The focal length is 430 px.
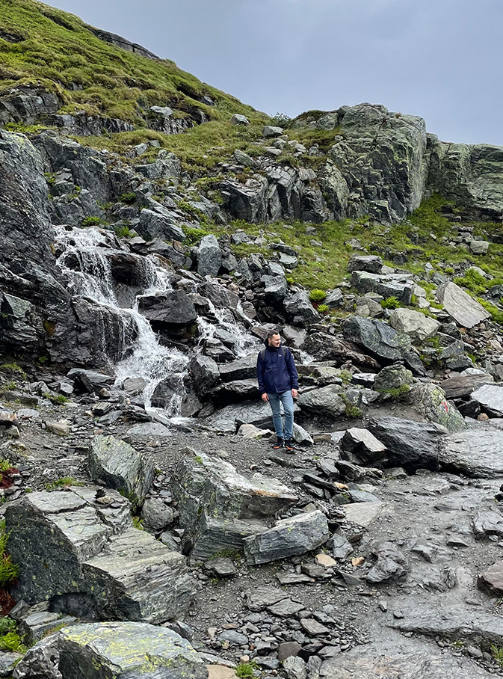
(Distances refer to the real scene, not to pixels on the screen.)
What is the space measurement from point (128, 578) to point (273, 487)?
3.54m

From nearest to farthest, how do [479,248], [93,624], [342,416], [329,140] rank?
1. [93,624]
2. [342,416]
3. [479,248]
4. [329,140]

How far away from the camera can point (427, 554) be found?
666 centimetres

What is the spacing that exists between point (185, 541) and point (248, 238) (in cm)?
2548

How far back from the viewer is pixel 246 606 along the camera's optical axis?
5.96 meters

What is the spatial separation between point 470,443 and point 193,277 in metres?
16.7

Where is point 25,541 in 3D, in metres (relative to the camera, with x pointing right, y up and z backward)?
(-3.35, -3.00, -6.27)

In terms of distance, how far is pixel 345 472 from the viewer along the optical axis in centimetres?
962

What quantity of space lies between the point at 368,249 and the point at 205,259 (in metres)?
14.6

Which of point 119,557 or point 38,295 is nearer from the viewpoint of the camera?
point 119,557

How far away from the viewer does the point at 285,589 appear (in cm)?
627

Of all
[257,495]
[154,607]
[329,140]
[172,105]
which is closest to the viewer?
[154,607]

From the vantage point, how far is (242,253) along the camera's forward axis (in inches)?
1092

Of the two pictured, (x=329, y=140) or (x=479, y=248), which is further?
(x=329, y=140)

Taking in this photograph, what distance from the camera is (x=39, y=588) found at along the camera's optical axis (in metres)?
5.91

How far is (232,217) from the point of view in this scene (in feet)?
108

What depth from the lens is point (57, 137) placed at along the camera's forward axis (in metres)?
30.6

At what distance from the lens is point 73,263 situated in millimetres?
20441

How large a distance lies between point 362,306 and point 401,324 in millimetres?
2955

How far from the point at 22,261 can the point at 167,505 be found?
1259cm

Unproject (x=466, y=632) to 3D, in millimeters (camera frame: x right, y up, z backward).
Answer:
(2478, -3372, -4981)

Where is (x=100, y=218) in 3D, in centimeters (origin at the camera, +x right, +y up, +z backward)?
(-948, 757, -2697)
